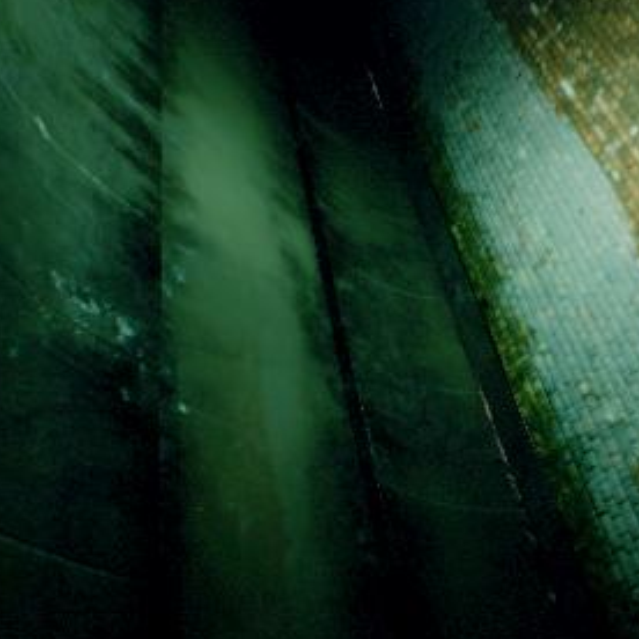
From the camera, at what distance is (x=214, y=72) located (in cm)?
782

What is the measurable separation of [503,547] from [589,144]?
415cm

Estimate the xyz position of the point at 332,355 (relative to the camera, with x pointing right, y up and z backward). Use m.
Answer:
(0.13, -0.30, -5.93)

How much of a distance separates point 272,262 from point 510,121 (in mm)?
3705

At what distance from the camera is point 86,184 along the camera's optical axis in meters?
4.69

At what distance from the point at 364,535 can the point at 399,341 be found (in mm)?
2288

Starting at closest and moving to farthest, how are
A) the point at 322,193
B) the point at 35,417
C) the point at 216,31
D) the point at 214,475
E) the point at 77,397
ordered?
1. the point at 35,417
2. the point at 77,397
3. the point at 214,475
4. the point at 322,193
5. the point at 216,31

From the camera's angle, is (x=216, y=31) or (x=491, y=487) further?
(x=216, y=31)

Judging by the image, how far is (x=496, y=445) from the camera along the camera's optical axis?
5.96 m

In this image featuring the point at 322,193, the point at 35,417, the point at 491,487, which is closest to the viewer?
the point at 35,417

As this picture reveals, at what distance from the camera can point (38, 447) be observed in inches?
126

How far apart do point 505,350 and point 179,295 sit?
311 centimetres

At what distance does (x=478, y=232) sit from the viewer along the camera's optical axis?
7.82 metres

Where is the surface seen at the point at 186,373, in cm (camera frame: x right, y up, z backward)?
(-72, -34, -448)

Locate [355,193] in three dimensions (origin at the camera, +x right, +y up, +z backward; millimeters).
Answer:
(446, 1291, -8224)

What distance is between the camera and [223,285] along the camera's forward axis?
5.41m

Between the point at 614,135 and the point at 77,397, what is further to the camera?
the point at 614,135

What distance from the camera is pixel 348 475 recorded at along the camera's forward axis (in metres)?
4.99

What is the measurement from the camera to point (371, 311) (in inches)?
262

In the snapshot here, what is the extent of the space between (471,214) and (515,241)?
2.84ft

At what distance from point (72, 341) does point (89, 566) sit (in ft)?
3.75

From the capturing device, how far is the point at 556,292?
21.6ft
